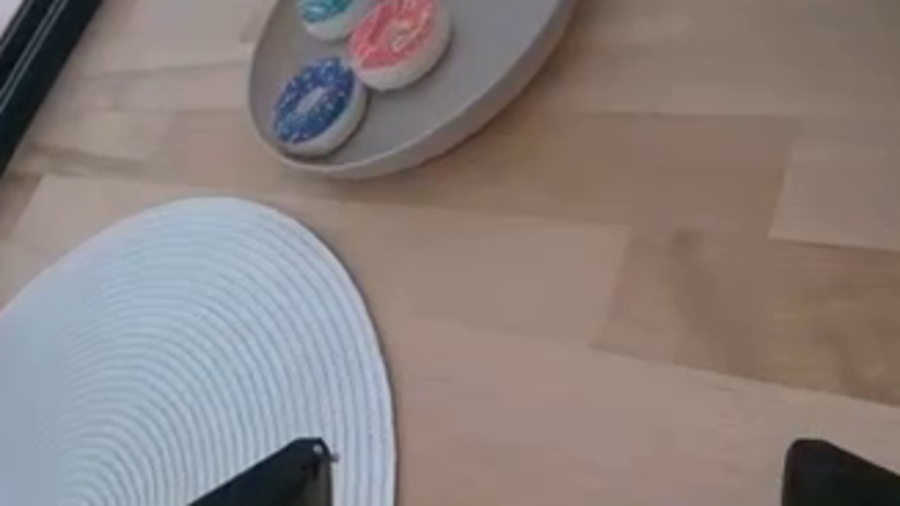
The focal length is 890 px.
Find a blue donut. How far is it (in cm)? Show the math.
Pixel: (317, 94)
Opposite edges: (275, 138), (347, 66)
Size in the image = sqrt((347 - 275)^2 + (138 - 66)^2) = 102 px
Actual size: about 4.9 cm
Distance from the camera = focal length * actual size / size in the image = 890 * 4.9 / 102 = 42.8 cm
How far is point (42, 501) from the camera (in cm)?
42.0
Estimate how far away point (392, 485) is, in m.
0.320
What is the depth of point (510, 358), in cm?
31.9
